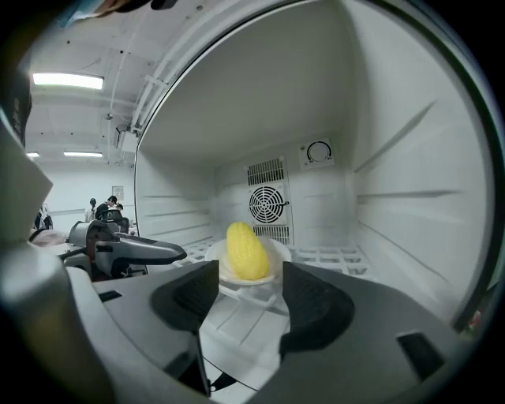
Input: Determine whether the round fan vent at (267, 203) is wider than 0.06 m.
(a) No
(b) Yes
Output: (b)
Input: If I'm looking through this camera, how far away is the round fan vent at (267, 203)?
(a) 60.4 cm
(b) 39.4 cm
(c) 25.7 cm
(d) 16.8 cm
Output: (c)
